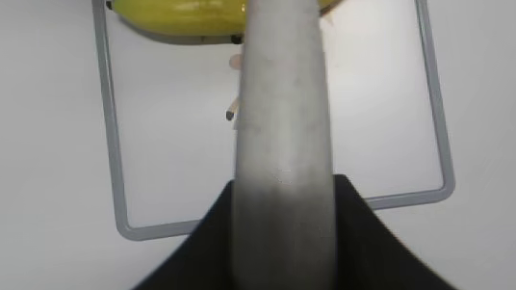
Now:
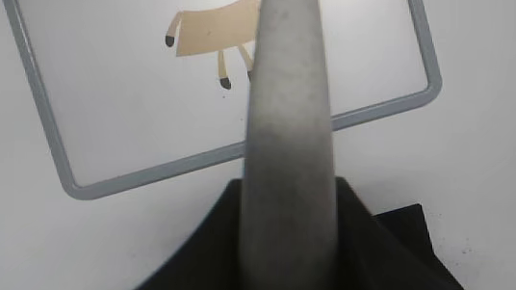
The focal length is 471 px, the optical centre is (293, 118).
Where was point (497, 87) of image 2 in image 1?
[501, 195]
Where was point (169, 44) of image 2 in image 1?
[229, 118]
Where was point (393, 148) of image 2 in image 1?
[405, 235]
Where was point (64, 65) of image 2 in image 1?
[138, 123]
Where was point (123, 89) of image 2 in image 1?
[183, 149]
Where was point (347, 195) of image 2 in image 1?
on the gripper
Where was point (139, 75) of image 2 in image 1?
[198, 140]
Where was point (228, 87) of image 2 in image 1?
hidden
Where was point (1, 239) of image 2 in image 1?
[51, 264]
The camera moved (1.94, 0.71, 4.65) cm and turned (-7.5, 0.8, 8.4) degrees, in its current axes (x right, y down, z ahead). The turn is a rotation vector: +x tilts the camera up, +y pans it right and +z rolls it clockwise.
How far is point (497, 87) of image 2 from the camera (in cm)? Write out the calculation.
Same point in image 1: (501, 195)
Lens distortion: small
Corrected for the turn = (501, 195) rotated by (7.5, -0.8, -8.4) degrees = (496, 102)
Parallax in y = 102 − 87 = 15 px
Pixels from centre = 102 − 118 = -16 px
Depth = (focal length × move down − pixels from centre × move ahead) / parallax = (471 × 0.71 − (-16) × 4.65) / 15 = (334.41 − (-74.4)) / 15 = 408.81 / 15 = 27.3 cm
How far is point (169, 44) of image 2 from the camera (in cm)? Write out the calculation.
Same point in image 1: (229, 118)
Lens distortion: small
Corrected for the turn = (229, 118) rotated by (7.5, -0.8, -8.4) degrees = (218, 66)
Parallax in x = 218 − 169 = 49 px
Pixels from centre = 218 − 293 = -75 px
Depth = (focal length × move right − pixels from centre × move ahead) / parallax = (471 × 1.94 − (-75) × 4.65) / 49 = (913.74 − (-348.75)) / 49 = 1262.49 / 49 = 25.8 cm
